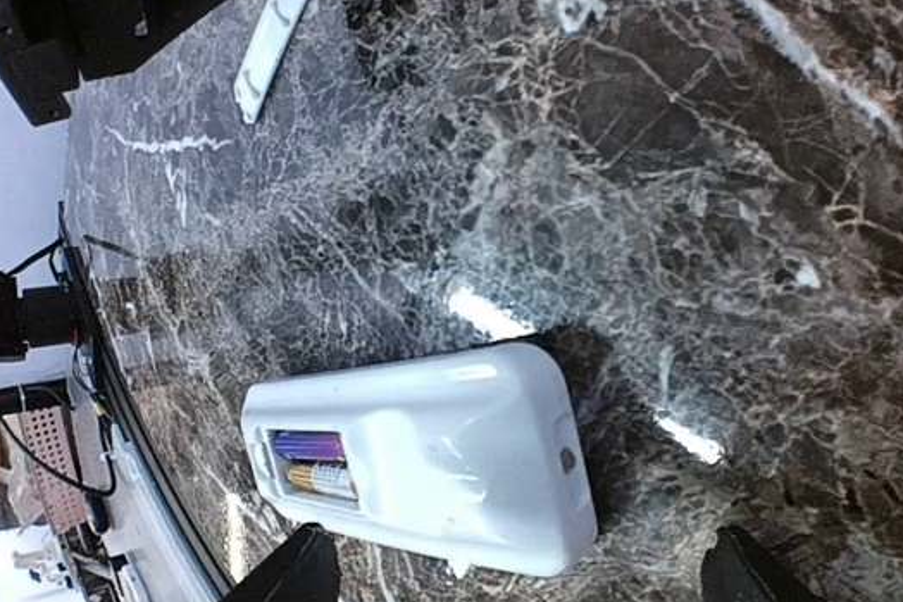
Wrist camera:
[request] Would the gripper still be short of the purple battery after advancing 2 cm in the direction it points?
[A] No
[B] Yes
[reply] [B]
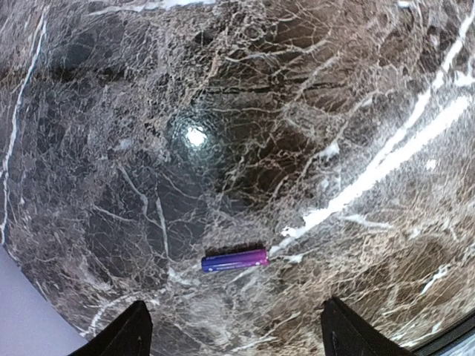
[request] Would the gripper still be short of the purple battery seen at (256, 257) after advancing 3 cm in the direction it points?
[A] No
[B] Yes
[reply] [B]
